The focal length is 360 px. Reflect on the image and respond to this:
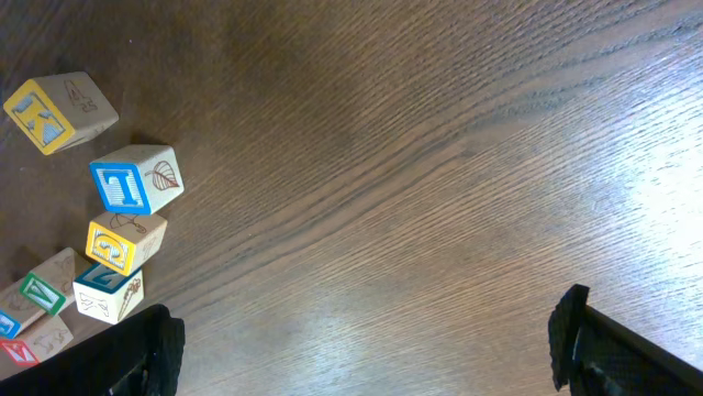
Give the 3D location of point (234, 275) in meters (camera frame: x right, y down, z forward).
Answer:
(-0.078, 0.054, 0.245)

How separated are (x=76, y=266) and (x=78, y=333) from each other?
0.101 metres

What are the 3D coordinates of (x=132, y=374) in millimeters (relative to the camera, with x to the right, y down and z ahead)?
(-46, 37, 75)

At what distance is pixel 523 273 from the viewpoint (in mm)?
200

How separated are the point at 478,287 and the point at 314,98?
0.468ft

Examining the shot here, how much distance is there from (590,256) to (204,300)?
251mm

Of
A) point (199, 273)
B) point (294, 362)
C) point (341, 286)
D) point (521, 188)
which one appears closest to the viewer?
point (521, 188)

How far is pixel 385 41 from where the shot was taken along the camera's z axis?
162mm

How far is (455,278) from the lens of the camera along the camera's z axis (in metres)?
0.210

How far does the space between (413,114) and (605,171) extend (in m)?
0.094

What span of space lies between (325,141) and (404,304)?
0.115 m

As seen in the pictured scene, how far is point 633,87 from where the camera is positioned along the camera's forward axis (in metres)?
0.150

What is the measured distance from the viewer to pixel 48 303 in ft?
0.826

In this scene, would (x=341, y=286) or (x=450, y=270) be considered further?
(x=341, y=286)

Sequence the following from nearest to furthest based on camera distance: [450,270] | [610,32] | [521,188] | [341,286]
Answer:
[610,32] → [521,188] → [450,270] → [341,286]

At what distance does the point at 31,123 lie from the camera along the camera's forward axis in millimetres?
183

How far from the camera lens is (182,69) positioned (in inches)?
7.36

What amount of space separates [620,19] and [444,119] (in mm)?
77

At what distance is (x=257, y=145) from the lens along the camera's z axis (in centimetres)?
19.8

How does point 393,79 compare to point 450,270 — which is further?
point 450,270

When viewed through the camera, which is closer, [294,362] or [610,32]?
[610,32]

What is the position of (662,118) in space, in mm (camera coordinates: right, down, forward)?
(136, -34, 153)

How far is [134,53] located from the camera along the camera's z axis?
0.188 meters
